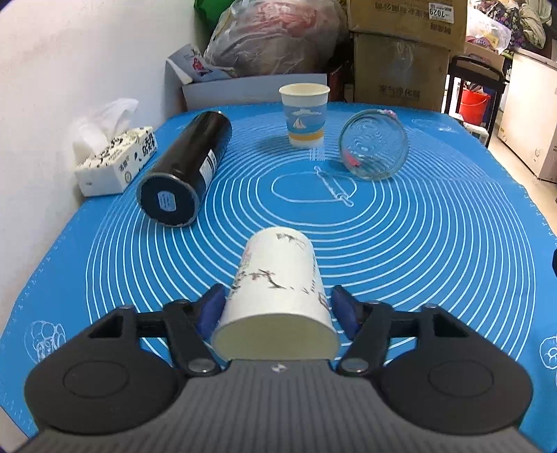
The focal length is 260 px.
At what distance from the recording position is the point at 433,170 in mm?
308

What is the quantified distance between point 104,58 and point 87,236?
13.05 inches

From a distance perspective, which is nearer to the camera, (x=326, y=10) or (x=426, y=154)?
(x=426, y=154)

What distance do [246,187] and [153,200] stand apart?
0.110 metres

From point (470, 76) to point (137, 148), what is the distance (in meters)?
0.801

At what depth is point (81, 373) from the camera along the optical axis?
0.044 m

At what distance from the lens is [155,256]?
0.762ft

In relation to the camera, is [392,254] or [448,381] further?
[392,254]

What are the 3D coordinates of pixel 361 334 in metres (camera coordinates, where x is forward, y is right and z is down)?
(0.076, 0.026, 0.035)

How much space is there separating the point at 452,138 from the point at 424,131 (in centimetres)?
5.7

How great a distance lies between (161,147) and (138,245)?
0.253 m

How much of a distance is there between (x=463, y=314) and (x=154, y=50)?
715 millimetres

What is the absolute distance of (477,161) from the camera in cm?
32.7

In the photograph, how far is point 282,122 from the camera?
45.3 cm

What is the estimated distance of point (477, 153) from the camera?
34.8 cm

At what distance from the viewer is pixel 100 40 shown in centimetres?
28.9

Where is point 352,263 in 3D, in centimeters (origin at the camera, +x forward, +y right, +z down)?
(21.0, 6.1, 3.1)

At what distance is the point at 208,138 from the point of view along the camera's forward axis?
295 mm

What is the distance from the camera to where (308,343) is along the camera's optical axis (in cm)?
10.8

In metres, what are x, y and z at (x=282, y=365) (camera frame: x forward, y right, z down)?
(0.061, 0.001, 0.036)

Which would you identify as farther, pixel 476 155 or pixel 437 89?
pixel 437 89

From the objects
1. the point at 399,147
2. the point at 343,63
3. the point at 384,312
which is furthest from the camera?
the point at 343,63

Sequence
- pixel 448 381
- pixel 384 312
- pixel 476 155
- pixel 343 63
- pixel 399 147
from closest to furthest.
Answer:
1. pixel 448 381
2. pixel 384 312
3. pixel 399 147
4. pixel 476 155
5. pixel 343 63
